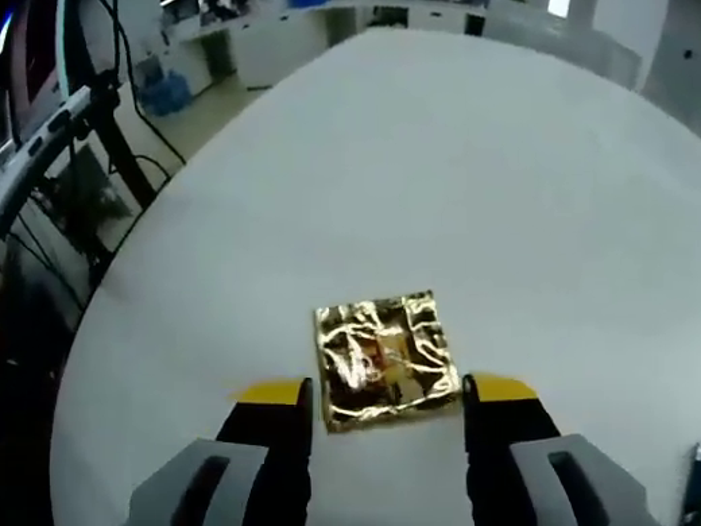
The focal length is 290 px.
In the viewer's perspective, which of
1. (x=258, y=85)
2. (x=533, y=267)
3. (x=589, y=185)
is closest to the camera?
(x=533, y=267)

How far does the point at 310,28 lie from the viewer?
1596 mm

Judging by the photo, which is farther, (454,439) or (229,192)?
(229,192)

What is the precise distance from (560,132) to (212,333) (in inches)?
14.89

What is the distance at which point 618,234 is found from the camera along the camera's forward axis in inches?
5.98

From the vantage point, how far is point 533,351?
4.73 inches

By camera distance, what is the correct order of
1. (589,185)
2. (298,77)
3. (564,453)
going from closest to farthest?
1. (564,453)
2. (589,185)
3. (298,77)

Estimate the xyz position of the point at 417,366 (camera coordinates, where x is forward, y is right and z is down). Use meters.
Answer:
(0.126, 0.031, 0.049)

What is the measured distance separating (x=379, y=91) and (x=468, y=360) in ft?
1.028

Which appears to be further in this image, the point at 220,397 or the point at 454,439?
the point at 220,397

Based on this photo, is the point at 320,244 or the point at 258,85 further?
the point at 258,85

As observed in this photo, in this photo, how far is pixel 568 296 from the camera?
133mm

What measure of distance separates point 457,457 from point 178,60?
135.40 inches

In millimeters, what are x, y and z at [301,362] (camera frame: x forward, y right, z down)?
(134, -25, 49)

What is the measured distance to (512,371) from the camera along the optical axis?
11.7cm

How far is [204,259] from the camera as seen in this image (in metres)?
0.178

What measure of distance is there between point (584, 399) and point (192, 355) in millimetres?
216

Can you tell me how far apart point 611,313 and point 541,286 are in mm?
57

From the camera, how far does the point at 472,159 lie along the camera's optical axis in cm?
20.9

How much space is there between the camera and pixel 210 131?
5.842 feet

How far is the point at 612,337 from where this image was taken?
112 millimetres

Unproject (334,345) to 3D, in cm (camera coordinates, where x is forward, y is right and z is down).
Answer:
(13.7, -0.8, 4.1)
